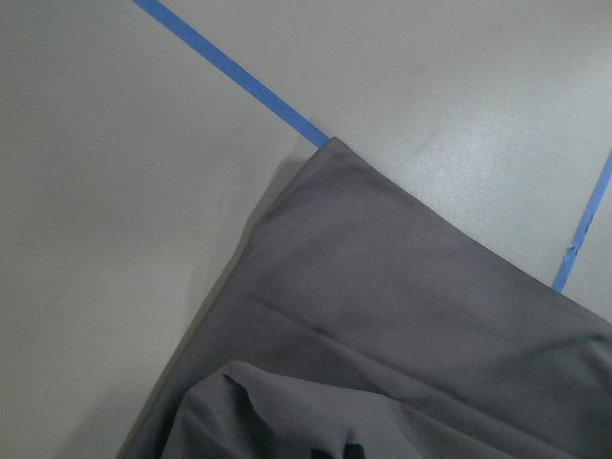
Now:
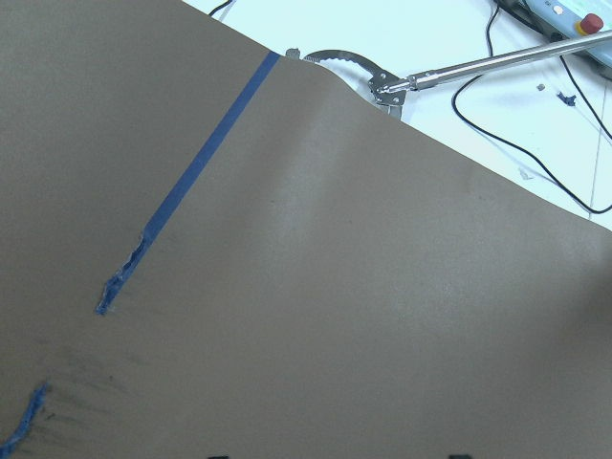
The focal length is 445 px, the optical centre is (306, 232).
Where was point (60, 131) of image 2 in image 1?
out of view
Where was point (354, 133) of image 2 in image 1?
out of view
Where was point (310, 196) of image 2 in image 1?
out of view
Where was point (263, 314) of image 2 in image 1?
out of view
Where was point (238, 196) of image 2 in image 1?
out of view
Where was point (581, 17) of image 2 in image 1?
out of view
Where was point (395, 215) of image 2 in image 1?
out of view
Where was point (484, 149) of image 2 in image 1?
out of view
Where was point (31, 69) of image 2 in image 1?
out of view
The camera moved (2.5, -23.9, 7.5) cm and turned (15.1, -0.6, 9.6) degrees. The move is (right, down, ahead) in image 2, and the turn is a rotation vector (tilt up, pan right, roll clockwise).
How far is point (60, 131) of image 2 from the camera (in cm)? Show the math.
In image 1: out of view, so can't triangulate
Depth by eye ≈ 31.2 cm
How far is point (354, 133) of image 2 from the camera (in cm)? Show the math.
In image 1: out of view, so can't triangulate
Depth by eye ≈ 37.7 cm
